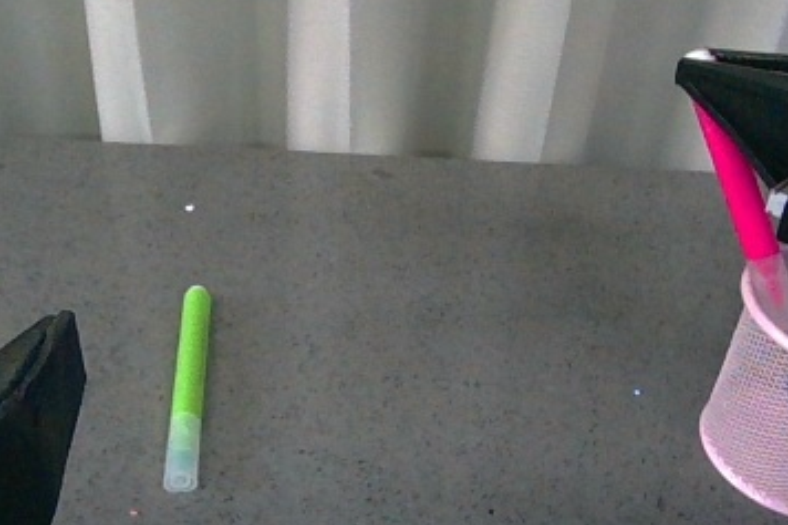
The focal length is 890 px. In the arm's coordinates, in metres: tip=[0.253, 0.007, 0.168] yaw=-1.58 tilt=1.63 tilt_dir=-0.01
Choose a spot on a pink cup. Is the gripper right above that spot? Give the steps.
Pink cup: pixel (762, 419)
Going straight down, the gripper lands: below the picture
Offset right in the picture ≈ 0.186 m
Offset up in the picture ≈ 0.225 m
Picture right, in the arm's axes = (cos(yaw), sin(yaw)) = (cos(-1.58), sin(-1.58)) = (-0.009, -1.000)
Picture up, in the arm's axes = (-sin(yaw), cos(yaw)) = (1.000, -0.009)
Move = offset right × picture right + offset up × picture up = 0.186 × (-0.009, -1.000) + 0.225 × (1.000, -0.009) = (0.223, -0.188) m
Goal = tip + move = (0.253, 0.007) + (0.223, -0.188) = (0.476, -0.181) m
Length of the move = √(0.223² + (-0.188)²) = 0.292 m
Lined up (within 0.02 m)? 0.292 ≥ 0.02, so no
